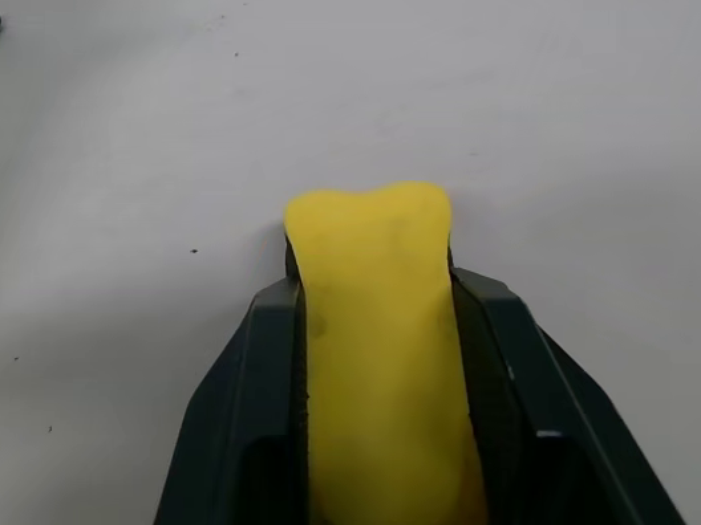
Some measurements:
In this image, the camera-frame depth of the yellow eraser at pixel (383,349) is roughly 8.7 centimetres.
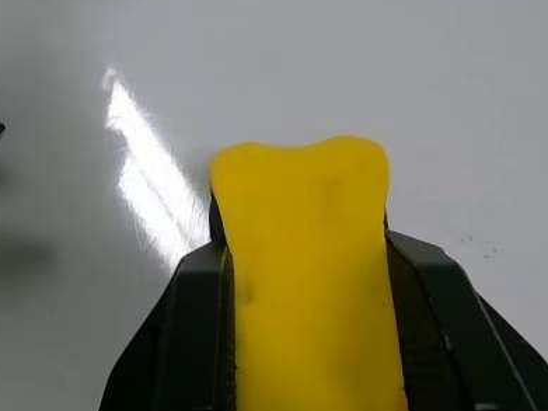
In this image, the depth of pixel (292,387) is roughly 8.3 centimetres.
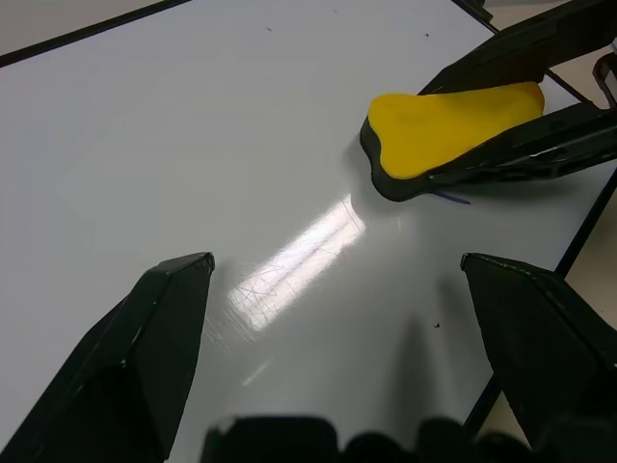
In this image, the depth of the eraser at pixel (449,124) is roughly 13.8 centimetres.
